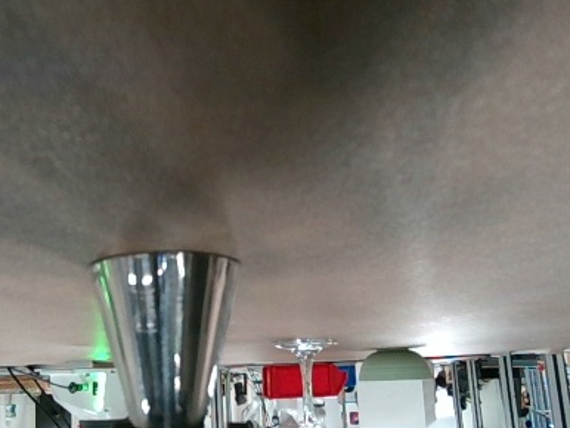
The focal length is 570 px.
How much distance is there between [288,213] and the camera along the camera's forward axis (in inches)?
4.26

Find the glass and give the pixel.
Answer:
[304,409]

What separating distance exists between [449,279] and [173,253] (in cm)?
11.8

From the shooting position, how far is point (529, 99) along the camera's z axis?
6.9 centimetres

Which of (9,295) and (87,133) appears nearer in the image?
(87,133)

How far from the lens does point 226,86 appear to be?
0.060 m

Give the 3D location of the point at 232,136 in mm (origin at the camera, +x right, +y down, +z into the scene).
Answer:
(-7, -10, 73)

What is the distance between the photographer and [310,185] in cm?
9.4

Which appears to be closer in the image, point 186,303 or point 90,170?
point 90,170

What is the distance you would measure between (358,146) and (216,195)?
2.6cm

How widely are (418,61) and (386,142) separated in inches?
0.81

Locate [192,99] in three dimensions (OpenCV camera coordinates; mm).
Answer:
(-10, -12, 62)

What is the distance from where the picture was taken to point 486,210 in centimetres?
11.6

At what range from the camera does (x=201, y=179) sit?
0.284 ft

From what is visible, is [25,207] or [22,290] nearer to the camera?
[25,207]

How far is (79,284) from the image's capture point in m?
0.166

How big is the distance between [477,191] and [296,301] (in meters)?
0.150

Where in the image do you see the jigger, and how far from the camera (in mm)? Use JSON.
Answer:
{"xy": [167, 331], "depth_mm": 130}

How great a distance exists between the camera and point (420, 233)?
13.3 centimetres
